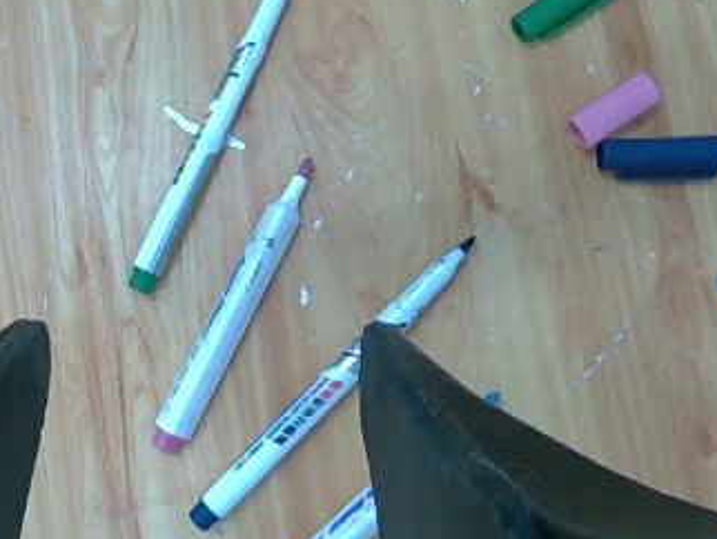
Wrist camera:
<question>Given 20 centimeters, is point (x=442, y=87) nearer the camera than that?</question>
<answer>no</answer>
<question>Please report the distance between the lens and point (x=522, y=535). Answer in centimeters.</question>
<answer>around 7.0 centimeters</answer>
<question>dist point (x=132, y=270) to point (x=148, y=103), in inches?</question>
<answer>around 2.5 inches</answer>
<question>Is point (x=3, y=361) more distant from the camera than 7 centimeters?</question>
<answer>yes</answer>
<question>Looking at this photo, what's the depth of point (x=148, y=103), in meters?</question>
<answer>around 0.313 meters</answer>
